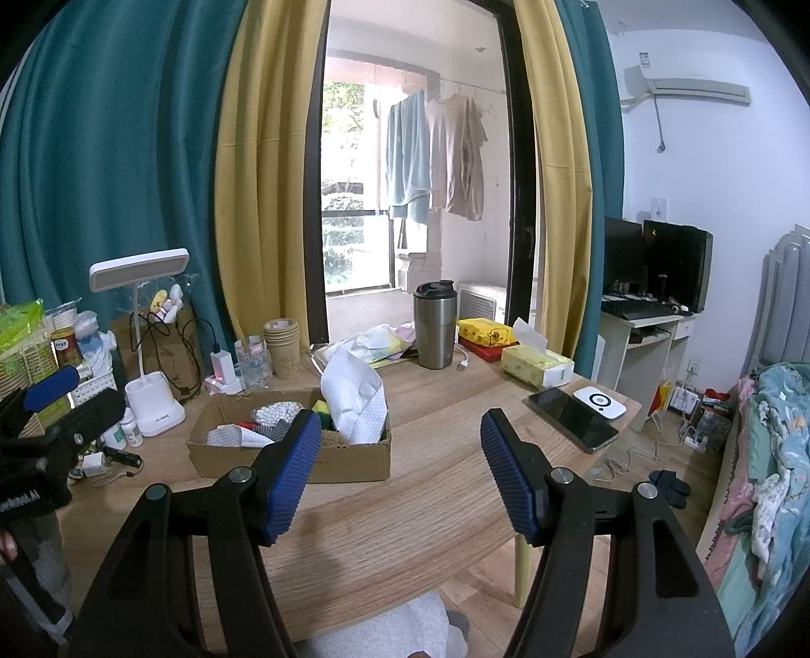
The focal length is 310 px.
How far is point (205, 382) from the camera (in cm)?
53.8
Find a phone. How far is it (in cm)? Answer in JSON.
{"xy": [572, 418], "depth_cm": 42.5}
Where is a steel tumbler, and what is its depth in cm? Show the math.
Position in the image: (434, 324)
Edges: (414, 325), (455, 325)
Size in the image = 455 − 414 = 41 px
Actual size ≈ 8.3 cm
Depth = focal length × actual size ÷ size in the image = 310 × 8.3 ÷ 41 = 62.8 cm
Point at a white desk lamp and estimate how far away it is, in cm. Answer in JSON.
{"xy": [147, 385], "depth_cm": 41.1}
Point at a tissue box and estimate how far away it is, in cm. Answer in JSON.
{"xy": [537, 362], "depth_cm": 52.4}
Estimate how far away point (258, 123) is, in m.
0.491
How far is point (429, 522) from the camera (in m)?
0.293
